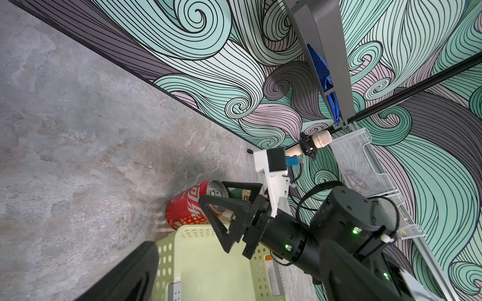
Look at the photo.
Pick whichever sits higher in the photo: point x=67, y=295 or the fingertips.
The fingertips are higher in the photo.
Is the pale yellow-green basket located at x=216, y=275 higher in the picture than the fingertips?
No.
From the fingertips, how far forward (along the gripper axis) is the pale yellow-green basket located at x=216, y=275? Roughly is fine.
Approximately 15 centimeters.
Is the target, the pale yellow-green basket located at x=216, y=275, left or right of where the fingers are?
Easy: left.
